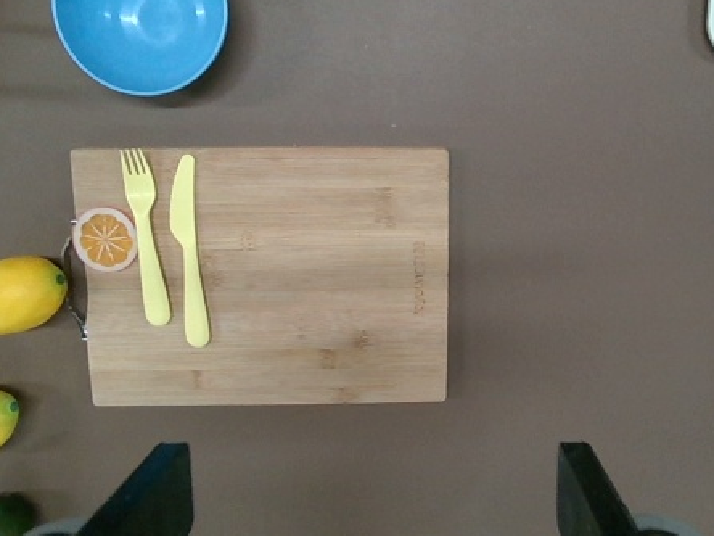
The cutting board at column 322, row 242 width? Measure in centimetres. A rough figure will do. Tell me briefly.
Maybe 32 cm.
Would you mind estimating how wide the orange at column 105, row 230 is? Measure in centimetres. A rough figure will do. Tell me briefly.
I'd say 6 cm.
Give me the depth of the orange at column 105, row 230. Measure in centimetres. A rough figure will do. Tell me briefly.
About 55 cm.
